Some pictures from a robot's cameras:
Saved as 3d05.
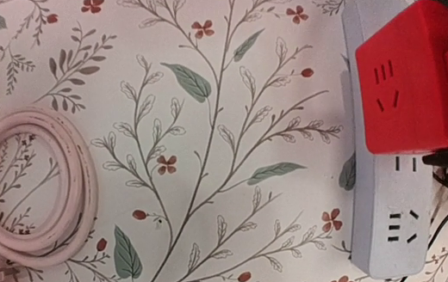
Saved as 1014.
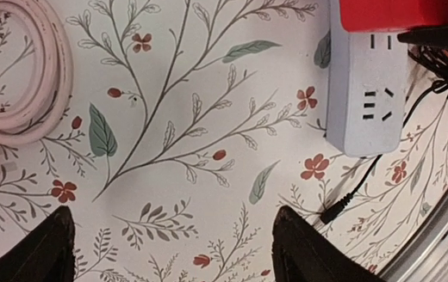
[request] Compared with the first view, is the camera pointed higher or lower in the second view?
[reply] lower
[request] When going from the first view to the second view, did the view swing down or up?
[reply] down
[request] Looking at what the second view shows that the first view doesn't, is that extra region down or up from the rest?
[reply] down
